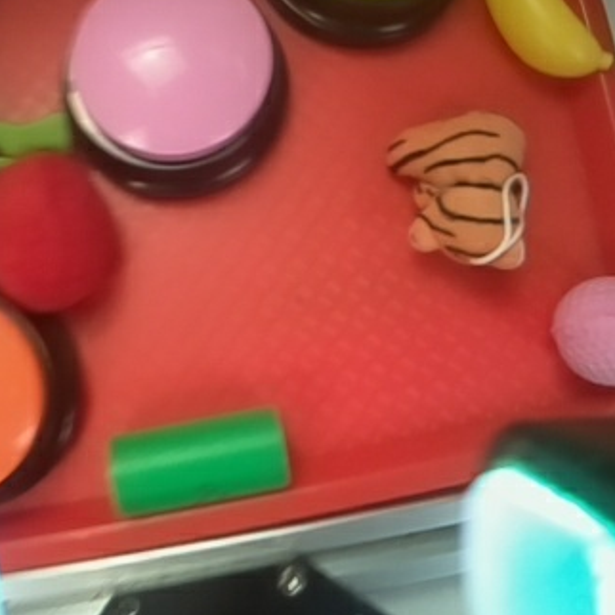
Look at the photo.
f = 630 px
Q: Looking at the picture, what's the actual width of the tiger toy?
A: To fit around the tiger toy, the fingers should spread 4.4 cm.
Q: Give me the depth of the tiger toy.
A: Looking through the camera, the tiger toy is about 23.8 cm away.
